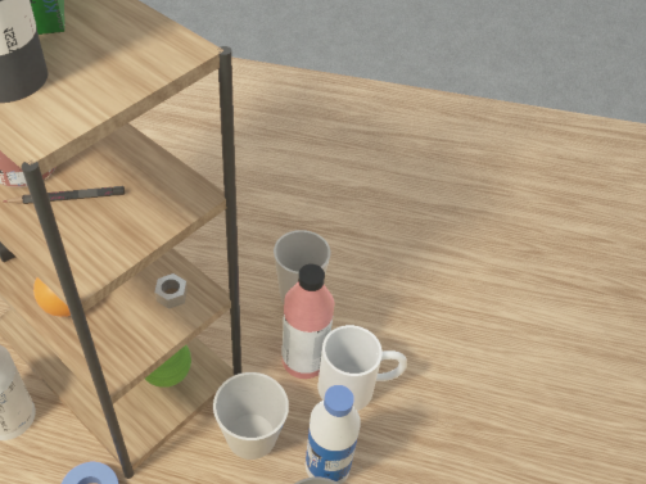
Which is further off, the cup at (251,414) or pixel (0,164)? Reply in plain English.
In this photo, of the cup at (251,414) and pixel (0,164), the more distant one is the cup at (251,414).
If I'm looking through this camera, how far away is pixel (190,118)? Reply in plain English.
Measured from the camera, pixel (190,118) is 1.279 m away.
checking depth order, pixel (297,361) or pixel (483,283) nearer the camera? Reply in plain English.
Comparing pixel (297,361) and pixel (483,283), the smaller distance from the camera belongs to pixel (297,361).
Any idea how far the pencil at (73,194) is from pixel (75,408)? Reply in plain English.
The estimated distance from pixel (75,408) to the pencil at (73,194) is 0.342 m.
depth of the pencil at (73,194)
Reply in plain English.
The pencil at (73,194) lies at roughly 0.671 m from the camera.
